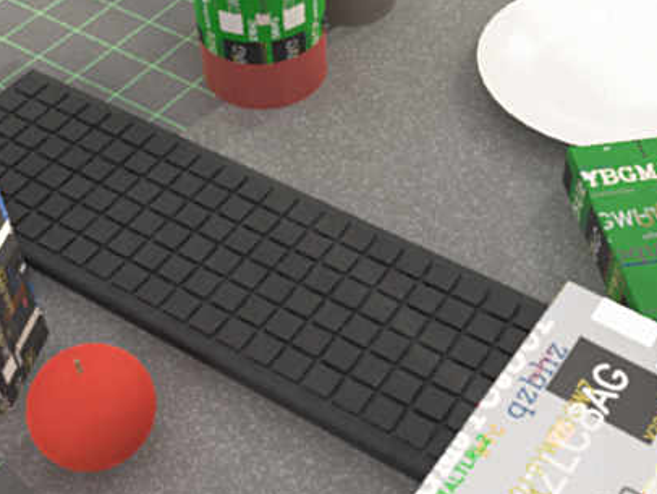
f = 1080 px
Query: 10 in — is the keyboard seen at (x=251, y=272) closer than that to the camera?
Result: Nope
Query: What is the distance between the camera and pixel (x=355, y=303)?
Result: About 23.8 in
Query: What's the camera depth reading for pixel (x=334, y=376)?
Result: About 22.6 in
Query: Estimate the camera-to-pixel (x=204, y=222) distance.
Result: About 25.7 in
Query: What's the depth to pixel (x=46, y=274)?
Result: About 25.3 in
